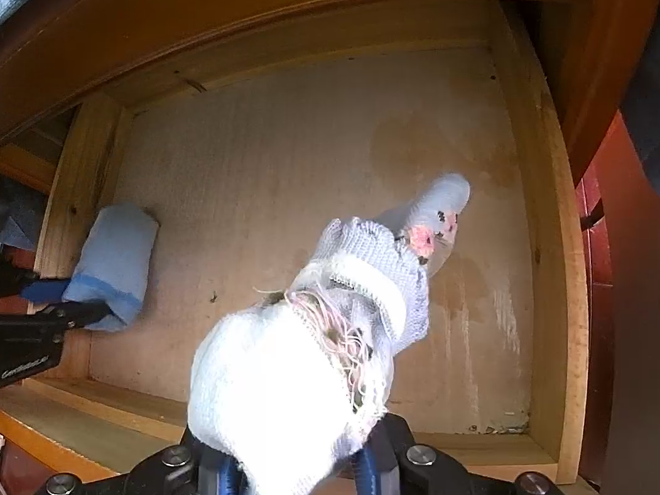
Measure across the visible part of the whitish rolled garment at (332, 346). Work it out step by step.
Physical span ≈ 3.7 cm
Endpoints: (279, 293), (387, 402)
Apparent span = √((387 − 279)² + (402 − 293)²) = 153 px
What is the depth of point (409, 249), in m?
0.107
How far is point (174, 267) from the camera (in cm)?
29.0
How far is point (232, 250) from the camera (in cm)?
27.3
